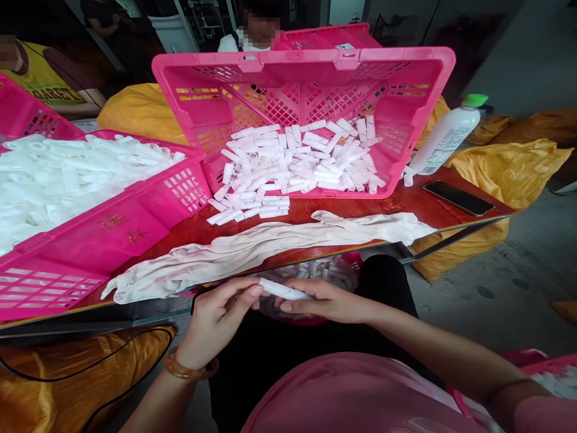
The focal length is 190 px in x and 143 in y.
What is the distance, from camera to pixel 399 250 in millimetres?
1059

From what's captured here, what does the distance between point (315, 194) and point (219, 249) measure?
0.302 metres

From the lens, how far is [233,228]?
47.3cm

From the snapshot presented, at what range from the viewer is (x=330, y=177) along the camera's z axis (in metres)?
0.494

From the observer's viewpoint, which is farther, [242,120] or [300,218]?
[242,120]

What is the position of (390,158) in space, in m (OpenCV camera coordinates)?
(0.246, -0.185, 0.442)

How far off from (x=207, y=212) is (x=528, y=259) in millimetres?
1842

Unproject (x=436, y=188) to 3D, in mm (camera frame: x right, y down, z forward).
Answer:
(516, -128, 628)

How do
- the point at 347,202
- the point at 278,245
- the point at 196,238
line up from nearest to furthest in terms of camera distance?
the point at 278,245 → the point at 196,238 → the point at 347,202

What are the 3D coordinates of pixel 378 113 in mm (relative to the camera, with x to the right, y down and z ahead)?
(235, -356, 479)

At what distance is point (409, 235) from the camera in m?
0.409

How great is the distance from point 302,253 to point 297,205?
176 mm

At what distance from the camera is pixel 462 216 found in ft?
1.483

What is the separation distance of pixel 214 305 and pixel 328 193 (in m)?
0.411

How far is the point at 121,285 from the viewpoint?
0.375 m

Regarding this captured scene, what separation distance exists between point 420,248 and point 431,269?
0.717ft

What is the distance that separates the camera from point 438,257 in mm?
877

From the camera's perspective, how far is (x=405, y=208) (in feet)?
1.575

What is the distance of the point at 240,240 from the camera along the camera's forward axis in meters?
0.413

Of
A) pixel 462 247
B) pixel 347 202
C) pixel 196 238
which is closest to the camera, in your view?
pixel 196 238

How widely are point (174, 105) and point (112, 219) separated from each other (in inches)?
11.48

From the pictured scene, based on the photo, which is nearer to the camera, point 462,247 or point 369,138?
point 369,138
